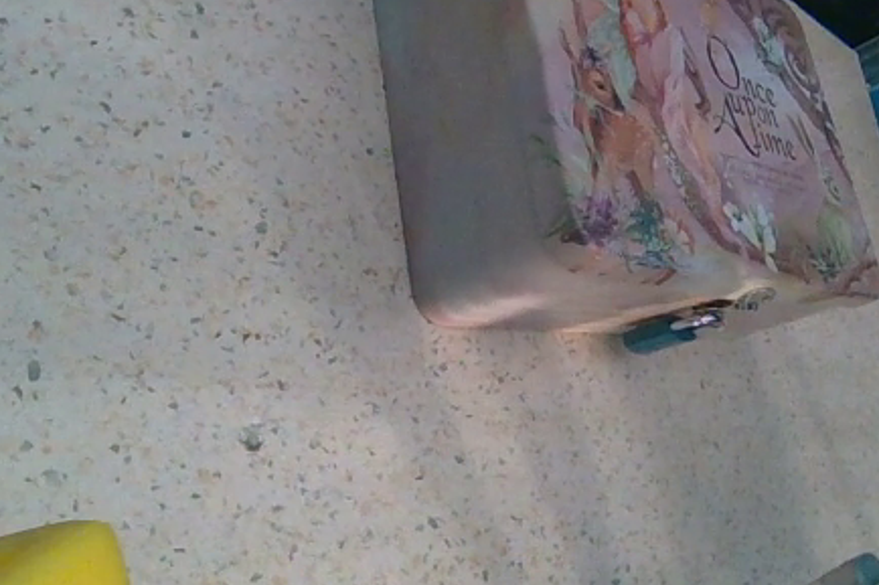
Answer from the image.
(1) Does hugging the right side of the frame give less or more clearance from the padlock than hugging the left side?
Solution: less
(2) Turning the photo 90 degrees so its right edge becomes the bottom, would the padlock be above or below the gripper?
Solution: below
